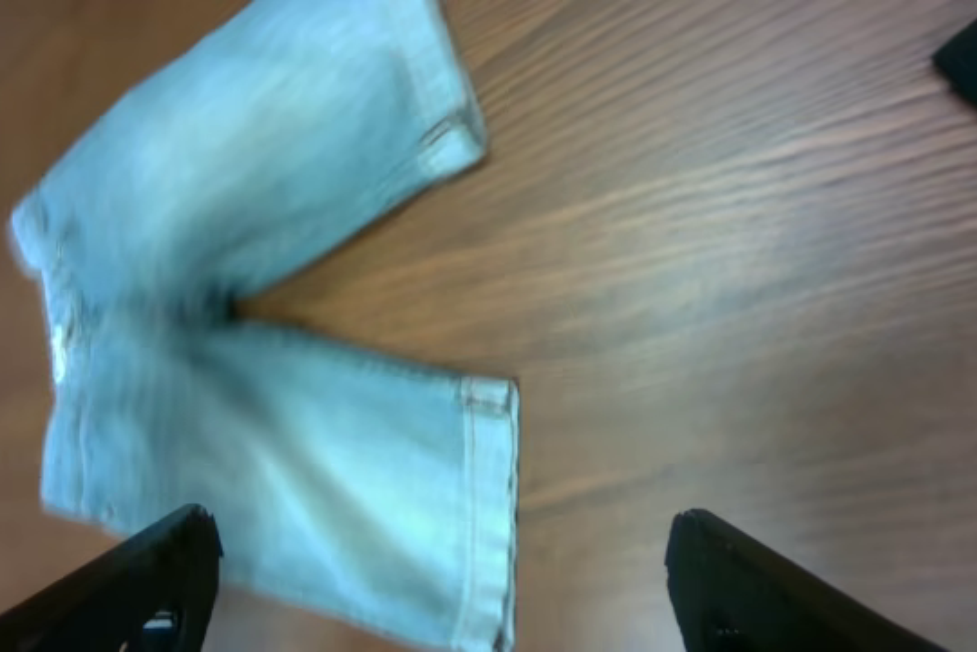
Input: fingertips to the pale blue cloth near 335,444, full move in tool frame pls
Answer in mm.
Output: left: 84mm / down: 203mm / forward: 303mm
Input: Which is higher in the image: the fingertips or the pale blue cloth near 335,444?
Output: the pale blue cloth near 335,444
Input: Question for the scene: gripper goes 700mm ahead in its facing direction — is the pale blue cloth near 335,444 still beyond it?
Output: no
